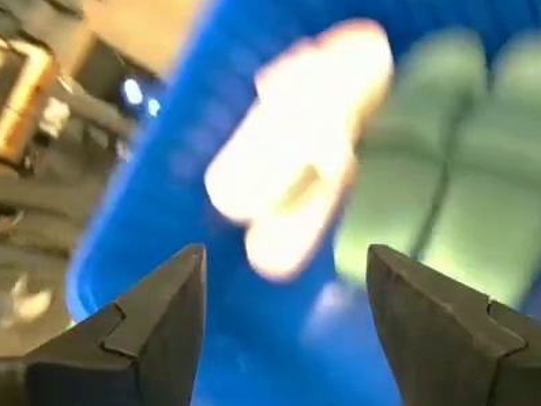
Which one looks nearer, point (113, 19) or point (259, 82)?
point (259, 82)

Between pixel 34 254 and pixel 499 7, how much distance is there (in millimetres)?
1615

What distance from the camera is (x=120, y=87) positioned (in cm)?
185.9

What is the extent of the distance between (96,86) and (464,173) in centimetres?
179.7

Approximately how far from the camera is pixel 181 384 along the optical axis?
8.0cm

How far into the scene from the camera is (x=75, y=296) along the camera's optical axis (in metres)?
0.41

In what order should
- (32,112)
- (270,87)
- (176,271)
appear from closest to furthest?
(176,271) → (270,87) → (32,112)

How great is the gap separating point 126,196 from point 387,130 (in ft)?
0.84

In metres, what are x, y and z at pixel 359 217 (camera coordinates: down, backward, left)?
(0.014, -0.440, -0.087)

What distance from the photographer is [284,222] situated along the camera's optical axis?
19.91 inches

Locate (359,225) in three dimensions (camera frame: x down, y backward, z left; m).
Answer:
(0.022, -0.437, -0.086)

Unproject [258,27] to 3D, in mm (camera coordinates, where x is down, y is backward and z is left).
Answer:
(-183, -456, 13)

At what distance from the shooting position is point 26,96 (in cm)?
134.8

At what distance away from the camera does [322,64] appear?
45.2 centimetres

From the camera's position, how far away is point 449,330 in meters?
0.07

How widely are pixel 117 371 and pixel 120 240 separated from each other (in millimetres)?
403

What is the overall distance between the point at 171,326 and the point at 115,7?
3.69m

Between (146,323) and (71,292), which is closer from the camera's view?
(146,323)

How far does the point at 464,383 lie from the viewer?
2.78 inches

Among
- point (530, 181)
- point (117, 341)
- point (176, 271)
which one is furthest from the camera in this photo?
point (530, 181)

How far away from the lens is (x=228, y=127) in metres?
0.47

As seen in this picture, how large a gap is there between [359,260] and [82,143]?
2.26 m
